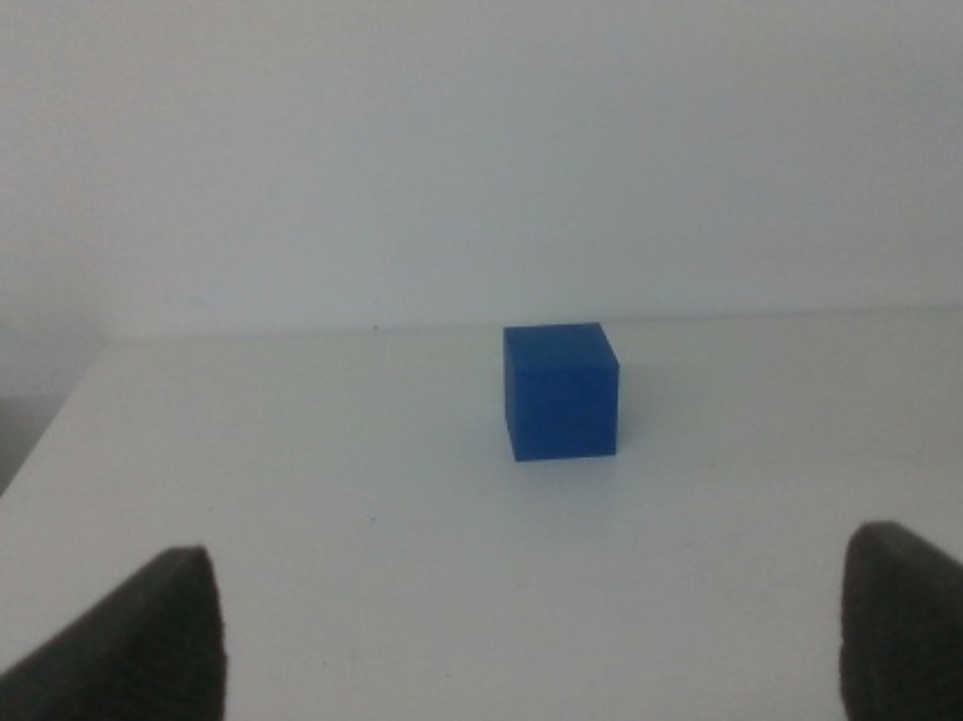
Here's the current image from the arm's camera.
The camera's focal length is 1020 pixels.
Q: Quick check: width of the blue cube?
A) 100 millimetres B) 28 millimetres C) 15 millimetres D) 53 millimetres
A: D)
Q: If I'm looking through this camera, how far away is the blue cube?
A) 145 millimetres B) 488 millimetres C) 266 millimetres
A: B)
